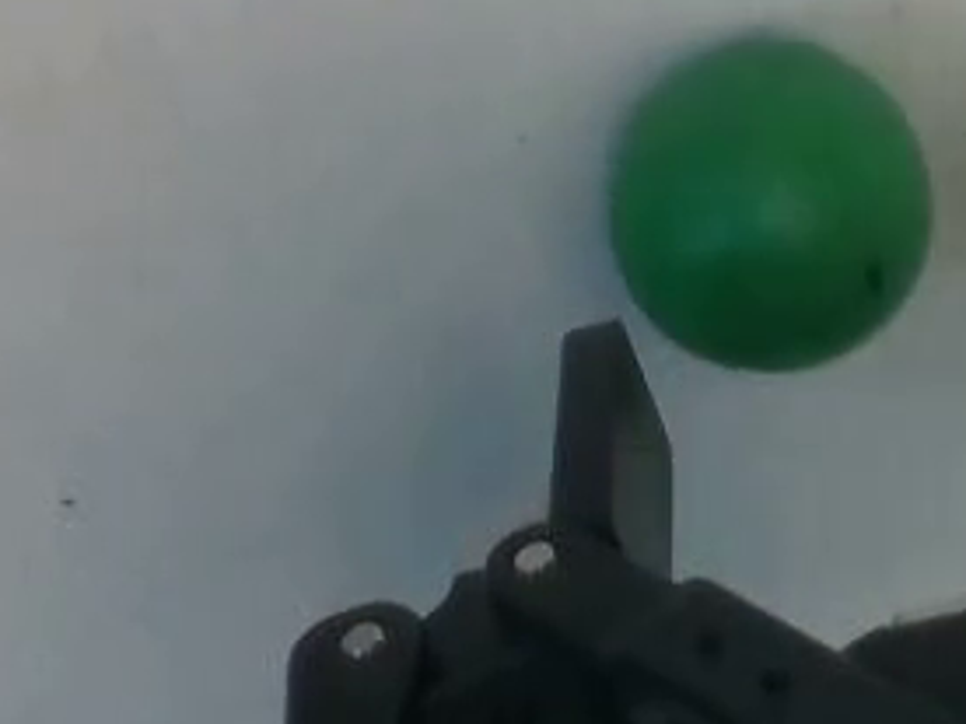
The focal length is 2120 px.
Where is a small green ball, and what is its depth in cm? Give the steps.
Location: (768, 201)
Endpoints: (722, 40), (815, 366)
Span in pixels = √((815 − 722)² + (366 − 40)²) = 339 px
True span ≈ 4.4 cm
Depth = focal length × true span / span in pixels = 2120 × 4.4 / 339 = 27.5 cm
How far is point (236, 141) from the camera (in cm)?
29.3
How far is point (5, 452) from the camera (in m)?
0.329
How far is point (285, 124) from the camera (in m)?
0.292
